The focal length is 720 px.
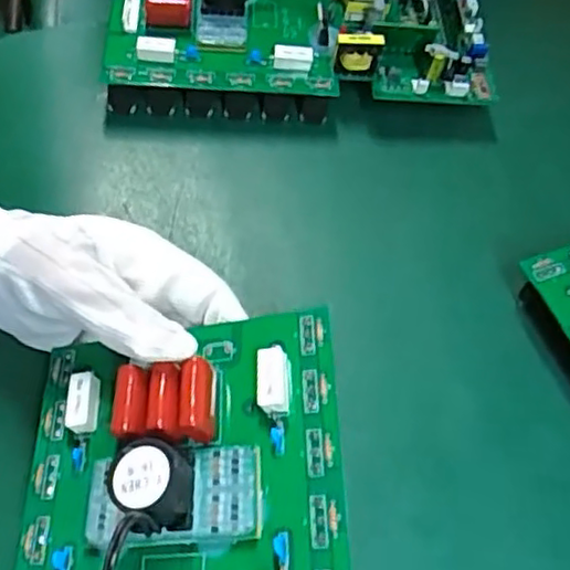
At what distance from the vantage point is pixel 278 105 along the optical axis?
0.415 meters

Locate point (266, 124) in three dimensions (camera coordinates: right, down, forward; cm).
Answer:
(-1.1, -9.6, 42.0)

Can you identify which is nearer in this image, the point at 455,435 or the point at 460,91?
the point at 455,435

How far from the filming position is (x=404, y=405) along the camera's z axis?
0.368 m

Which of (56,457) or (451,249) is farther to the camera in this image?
(451,249)

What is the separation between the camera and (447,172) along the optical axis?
1.373 feet

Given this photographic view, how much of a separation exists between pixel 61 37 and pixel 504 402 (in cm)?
33.7

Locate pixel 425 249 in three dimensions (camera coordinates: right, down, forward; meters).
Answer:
(0.076, -0.021, 0.401)

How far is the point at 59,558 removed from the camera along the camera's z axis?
0.269m

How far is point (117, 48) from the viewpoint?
39.5cm

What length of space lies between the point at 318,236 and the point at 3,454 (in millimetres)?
193

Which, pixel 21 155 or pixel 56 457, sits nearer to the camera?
pixel 56 457

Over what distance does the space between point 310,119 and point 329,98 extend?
19 mm

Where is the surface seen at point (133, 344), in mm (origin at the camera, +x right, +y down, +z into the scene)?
(-59, 22, 276)

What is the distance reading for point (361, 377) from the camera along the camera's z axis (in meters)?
0.374

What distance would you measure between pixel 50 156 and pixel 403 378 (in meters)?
0.233

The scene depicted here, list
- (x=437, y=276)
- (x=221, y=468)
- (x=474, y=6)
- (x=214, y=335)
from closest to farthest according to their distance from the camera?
(x=221, y=468), (x=214, y=335), (x=437, y=276), (x=474, y=6)

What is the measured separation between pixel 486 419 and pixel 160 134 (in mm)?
231

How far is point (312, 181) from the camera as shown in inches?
16.12

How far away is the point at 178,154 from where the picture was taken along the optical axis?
40.3 cm

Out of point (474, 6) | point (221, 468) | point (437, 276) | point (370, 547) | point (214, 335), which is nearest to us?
point (221, 468)

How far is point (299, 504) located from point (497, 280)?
18.9 cm

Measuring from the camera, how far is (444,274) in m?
0.396
